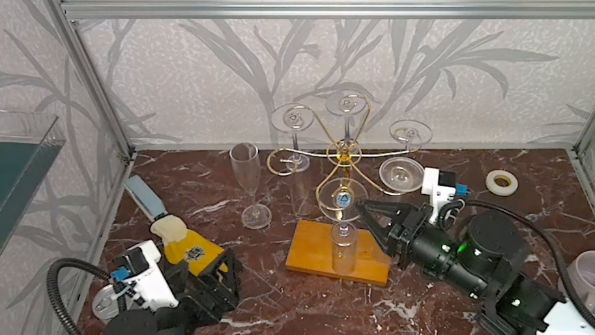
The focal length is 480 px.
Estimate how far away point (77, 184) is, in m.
1.066
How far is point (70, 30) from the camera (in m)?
0.978
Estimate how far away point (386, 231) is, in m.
0.636
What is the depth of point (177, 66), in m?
1.095
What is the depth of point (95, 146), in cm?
114.8
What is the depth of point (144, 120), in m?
1.213
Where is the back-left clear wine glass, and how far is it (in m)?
(290, 121), 0.796 m
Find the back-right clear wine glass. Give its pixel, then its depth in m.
(410, 134), 0.800 m
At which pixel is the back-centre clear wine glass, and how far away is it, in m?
(343, 104), 0.830 m
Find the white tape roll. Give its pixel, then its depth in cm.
(499, 182), 116.2 cm
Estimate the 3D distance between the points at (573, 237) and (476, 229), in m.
0.649
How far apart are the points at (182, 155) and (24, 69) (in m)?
0.419
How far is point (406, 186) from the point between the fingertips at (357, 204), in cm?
8.8
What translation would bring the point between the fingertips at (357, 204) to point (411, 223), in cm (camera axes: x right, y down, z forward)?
6.5, 2.3, -7.5
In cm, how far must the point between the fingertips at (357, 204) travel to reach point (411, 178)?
10.6
